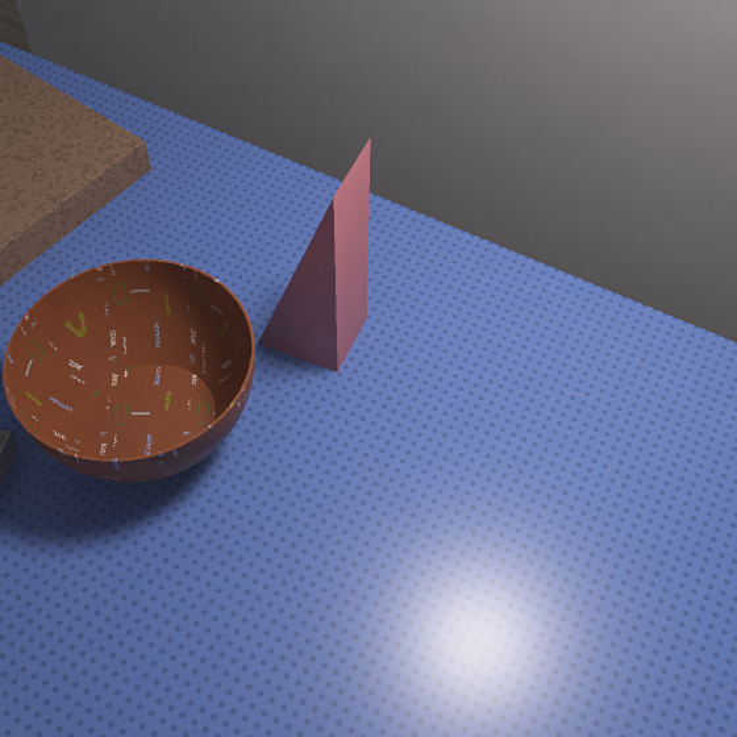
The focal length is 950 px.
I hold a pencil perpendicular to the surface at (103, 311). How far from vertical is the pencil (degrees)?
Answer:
69
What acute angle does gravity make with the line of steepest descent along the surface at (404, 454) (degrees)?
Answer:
90
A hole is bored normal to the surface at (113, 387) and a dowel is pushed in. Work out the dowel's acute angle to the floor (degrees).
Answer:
89
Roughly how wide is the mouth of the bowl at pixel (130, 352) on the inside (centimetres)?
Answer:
15.5
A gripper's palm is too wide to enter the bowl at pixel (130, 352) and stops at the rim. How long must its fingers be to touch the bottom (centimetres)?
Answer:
7.7
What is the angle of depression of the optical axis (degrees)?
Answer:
55
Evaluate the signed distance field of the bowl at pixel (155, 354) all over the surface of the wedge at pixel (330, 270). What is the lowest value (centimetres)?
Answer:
3.1
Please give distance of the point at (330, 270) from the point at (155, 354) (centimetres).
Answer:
16.6
